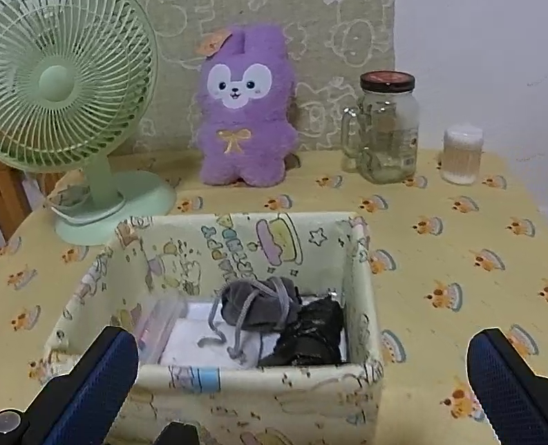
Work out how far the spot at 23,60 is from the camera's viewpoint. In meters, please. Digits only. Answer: 0.329
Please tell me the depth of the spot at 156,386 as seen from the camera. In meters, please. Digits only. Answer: 0.207
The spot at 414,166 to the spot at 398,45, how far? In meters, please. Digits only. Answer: 0.182
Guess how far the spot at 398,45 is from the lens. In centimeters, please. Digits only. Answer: 55.9
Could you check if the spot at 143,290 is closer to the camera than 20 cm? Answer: nope
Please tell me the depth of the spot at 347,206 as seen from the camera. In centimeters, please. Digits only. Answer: 50.7
